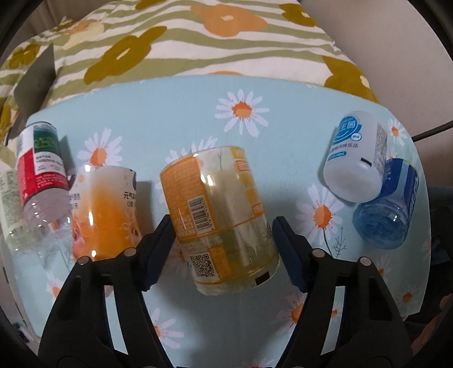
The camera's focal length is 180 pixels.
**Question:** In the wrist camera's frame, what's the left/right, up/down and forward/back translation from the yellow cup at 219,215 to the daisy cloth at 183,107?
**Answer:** 3.7 cm to the left, 8.4 cm up, 7.5 cm forward

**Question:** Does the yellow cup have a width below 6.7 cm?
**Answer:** Yep

